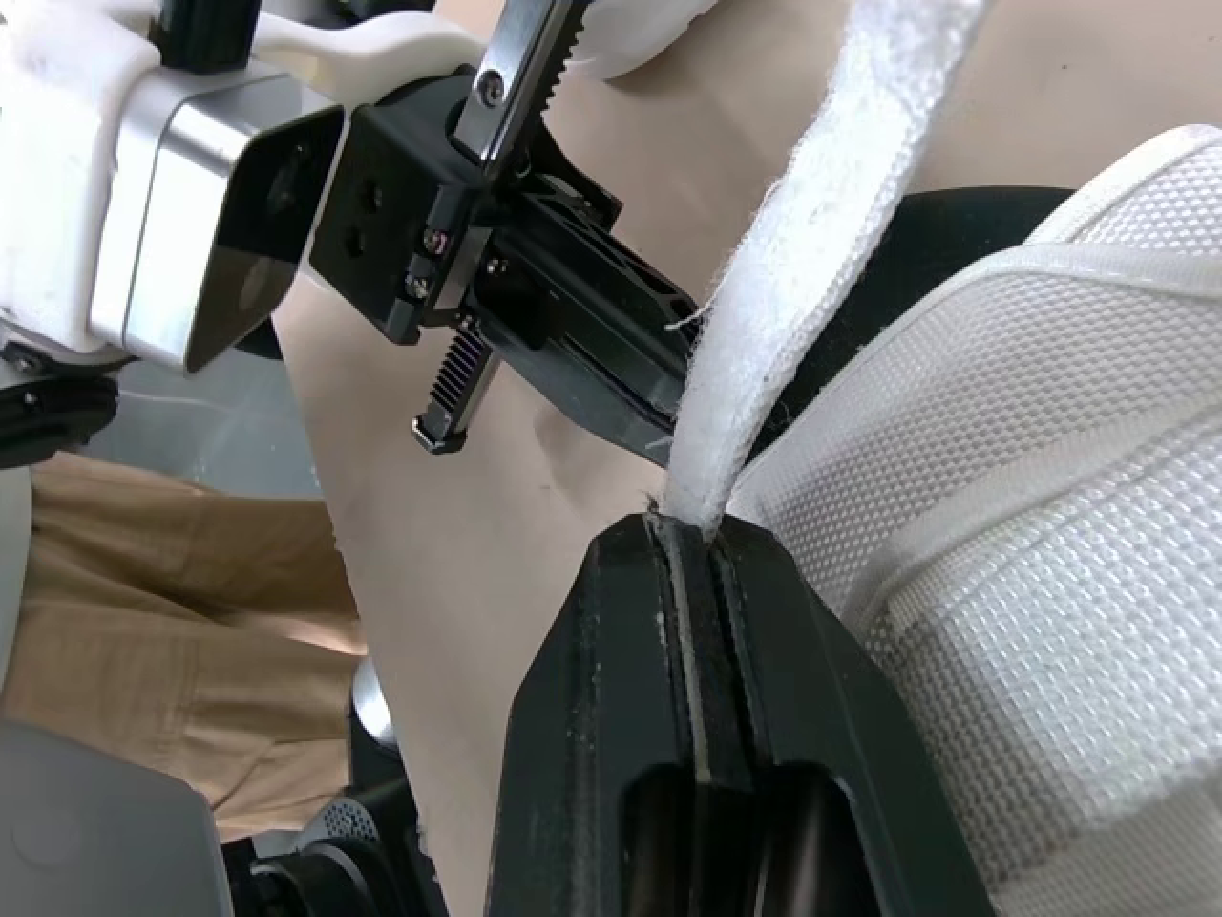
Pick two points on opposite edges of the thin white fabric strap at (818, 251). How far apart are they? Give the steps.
Actual span ≈ 1.2 cm
Endpoints: (756, 221), (859, 272)
Span in the image = √((859 - 756)² + (272 - 221)²) = 115 px
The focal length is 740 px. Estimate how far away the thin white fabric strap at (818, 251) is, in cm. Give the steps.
Depth = focal length · actual span / span in the image = 740 · 1.2 / 115 = 7.7 cm
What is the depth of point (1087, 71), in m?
0.16
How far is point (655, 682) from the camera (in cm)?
6.1
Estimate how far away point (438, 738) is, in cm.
21.2
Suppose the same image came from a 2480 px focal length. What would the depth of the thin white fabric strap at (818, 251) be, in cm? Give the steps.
Depth = focal length · actual span / span in the image = 2480 · 1.2 / 115 = 25.9 cm
